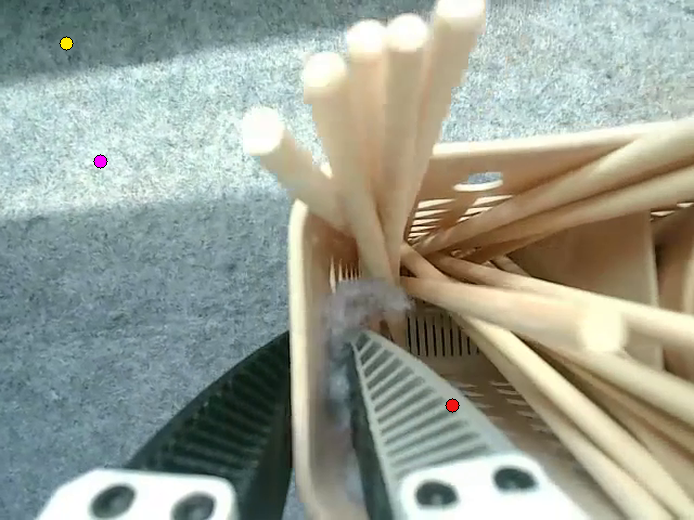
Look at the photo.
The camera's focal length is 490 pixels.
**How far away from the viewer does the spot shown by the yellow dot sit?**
25 cm

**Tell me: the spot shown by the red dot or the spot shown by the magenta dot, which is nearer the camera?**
the spot shown by the red dot

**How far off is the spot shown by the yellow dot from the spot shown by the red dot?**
27 cm

